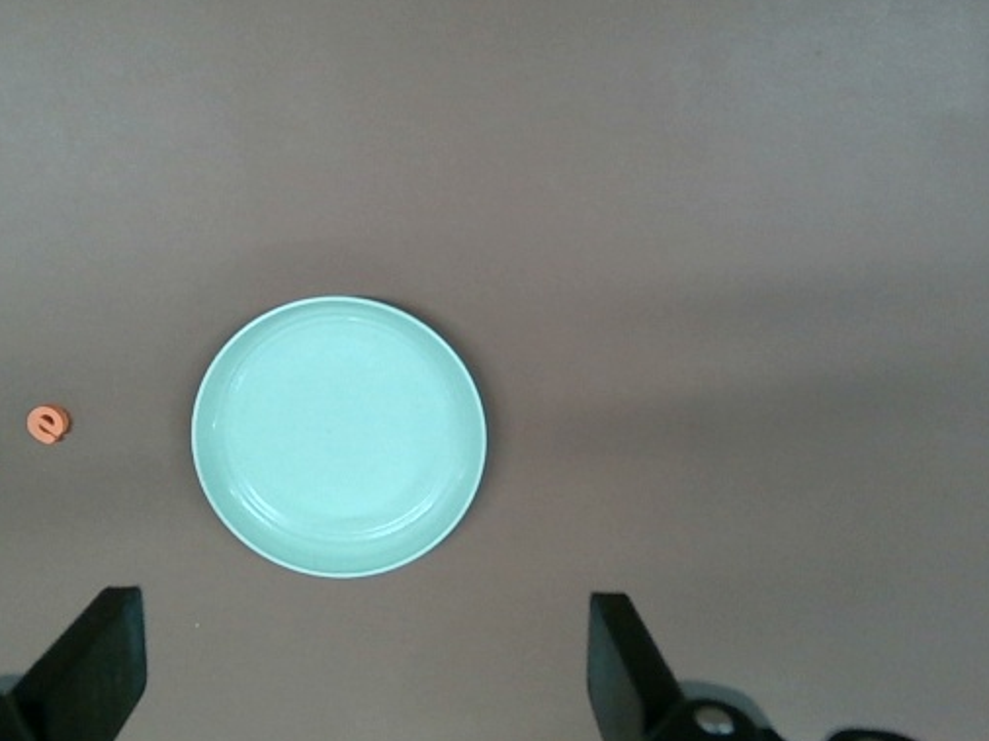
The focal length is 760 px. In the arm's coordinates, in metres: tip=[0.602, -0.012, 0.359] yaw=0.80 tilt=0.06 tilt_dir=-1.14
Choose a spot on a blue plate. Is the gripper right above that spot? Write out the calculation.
Blue plate: at (337, 417)
Spot straight below the gripper: (411, 335)
Gap right in the picture ≈ -0.053 m
Gap up in the picture ≈ -0.059 m
Picture right, in the arm's axes = (cos(yaw), sin(yaw)) = (cos(0.80), sin(0.80)) = (0.697, 0.717)
Picture up, in the arm's axes = (-sin(yaw), cos(yaw)) = (-0.717, 0.697)
Move = gap right * picture right + gap up * picture up = -0.053 * (0.697, 0.717) + (-0.059) * (-0.717, 0.697) = (0.005, -0.079) m
New position = tip + move = (0.602, -0.012) + (0.005, -0.079) = (0.607, -0.091) m
Distance to move = sqrt(0.005^2 + (-0.079)^2) = 0.079 m
Lined up (within 0.02 m)? 0.079 >= 0.02, so no
